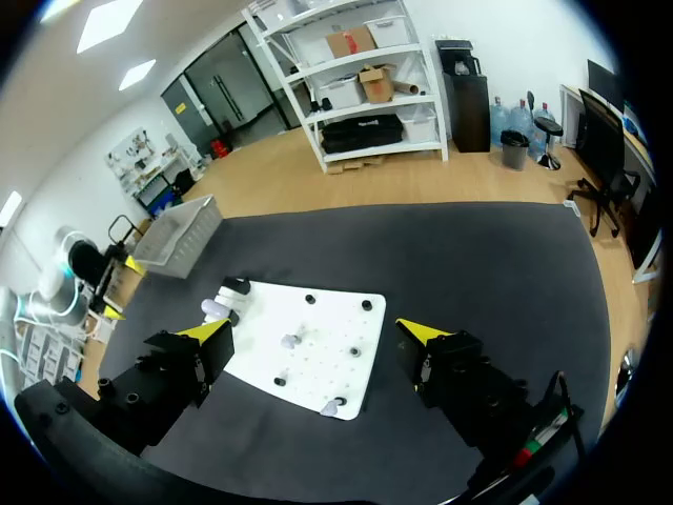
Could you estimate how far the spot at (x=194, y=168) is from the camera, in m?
around 3.816 meters
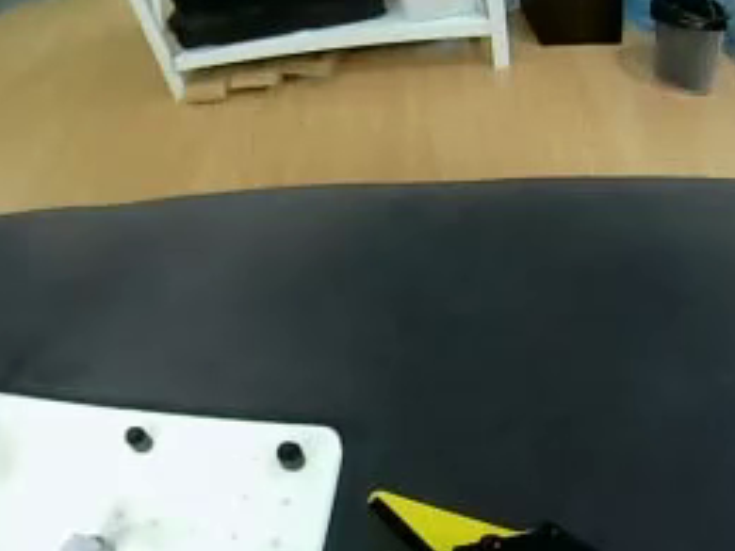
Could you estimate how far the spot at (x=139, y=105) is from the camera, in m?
around 2.034 meters
